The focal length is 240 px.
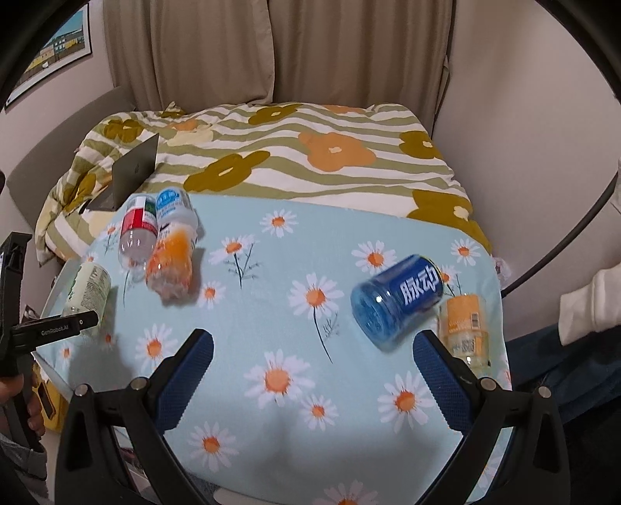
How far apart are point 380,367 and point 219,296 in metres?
0.201

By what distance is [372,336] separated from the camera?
0.774 ft

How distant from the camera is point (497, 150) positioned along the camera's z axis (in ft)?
1.988

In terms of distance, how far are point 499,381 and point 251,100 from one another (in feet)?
5.238

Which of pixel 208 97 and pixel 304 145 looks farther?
pixel 208 97

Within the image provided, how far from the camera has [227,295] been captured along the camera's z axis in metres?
0.273

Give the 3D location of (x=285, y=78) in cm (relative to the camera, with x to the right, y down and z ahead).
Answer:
(-15.4, -109.9, 108.5)

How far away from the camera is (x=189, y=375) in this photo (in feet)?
0.267

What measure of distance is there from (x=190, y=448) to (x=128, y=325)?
17.7cm

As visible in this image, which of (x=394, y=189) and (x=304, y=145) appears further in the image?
(x=304, y=145)

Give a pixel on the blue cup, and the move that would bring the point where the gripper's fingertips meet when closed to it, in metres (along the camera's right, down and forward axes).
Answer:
[396,297], offset (0.076, -0.006, 0.079)

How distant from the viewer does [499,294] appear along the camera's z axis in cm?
23.6

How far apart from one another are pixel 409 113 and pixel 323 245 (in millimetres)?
1129

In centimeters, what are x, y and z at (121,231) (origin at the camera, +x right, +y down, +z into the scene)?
(-27.6, -4.8, 26.3)

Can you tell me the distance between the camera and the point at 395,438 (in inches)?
7.11

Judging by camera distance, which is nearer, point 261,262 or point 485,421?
point 485,421

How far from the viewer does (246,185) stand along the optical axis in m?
0.642

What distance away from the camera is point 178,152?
0.839 meters
